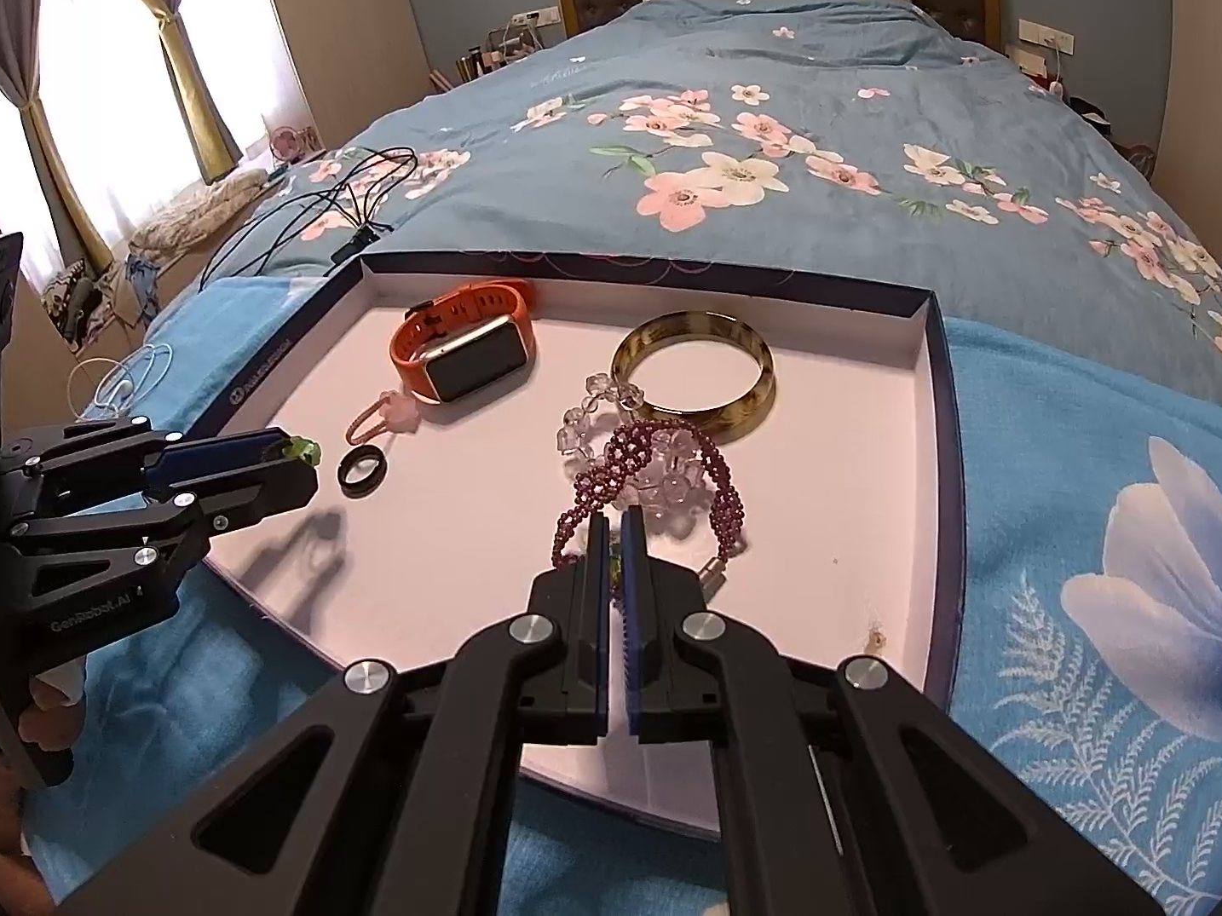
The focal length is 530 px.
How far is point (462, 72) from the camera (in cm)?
202.8
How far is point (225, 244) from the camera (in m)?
0.802
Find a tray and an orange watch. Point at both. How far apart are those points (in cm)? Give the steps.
Tray: at (850, 479), depth ≈ 15.9 cm
Orange watch: at (470, 337), depth ≈ 20.6 cm
Gap in the image plane ≈ 14.5 cm
Depth gap = 20.6 - 15.9 = 4.7 cm
Total distance = √(gap in the image plane² + depth gap²) = √(14.5² + 4.7²) = 15.2 cm
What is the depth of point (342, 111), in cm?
200.2
